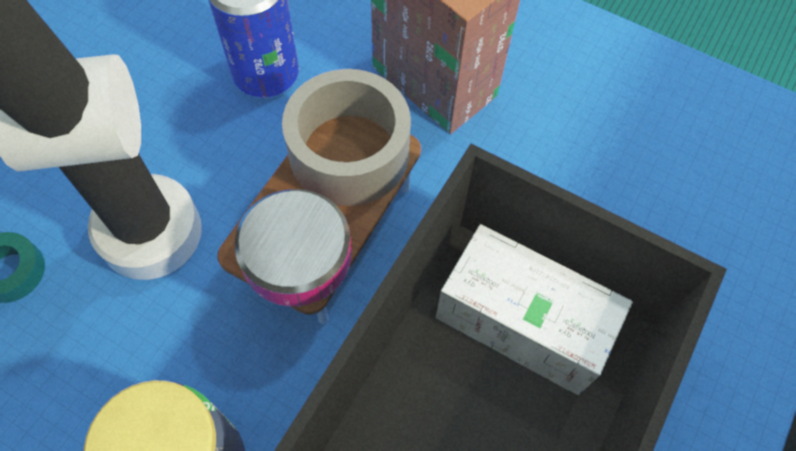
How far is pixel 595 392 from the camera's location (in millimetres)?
566

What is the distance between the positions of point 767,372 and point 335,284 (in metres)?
0.361

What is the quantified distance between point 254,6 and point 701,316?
0.416m

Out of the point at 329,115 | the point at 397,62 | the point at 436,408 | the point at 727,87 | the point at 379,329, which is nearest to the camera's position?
the point at 379,329

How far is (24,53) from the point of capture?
354 millimetres

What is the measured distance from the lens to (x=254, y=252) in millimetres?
512

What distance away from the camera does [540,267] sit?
1.778 ft

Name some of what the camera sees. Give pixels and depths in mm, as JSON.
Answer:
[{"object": "box", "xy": [532, 310], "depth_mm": 527}, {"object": "can", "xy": [294, 247], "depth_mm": 514}]

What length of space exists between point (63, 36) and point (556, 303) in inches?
21.95

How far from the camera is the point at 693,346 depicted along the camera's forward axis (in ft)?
1.518

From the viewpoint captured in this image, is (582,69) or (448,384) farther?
(582,69)

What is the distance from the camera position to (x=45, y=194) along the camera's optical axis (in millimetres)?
639

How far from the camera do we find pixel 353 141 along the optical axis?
0.596 m

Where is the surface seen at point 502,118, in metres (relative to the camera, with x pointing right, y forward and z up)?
(0.101, 0.684, 0.103)

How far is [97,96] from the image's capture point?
42.8 centimetres

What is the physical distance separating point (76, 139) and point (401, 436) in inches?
12.43

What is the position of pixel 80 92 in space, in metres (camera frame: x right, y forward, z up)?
(-0.187, 0.415, 0.078)

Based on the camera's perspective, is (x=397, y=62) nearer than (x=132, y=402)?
No
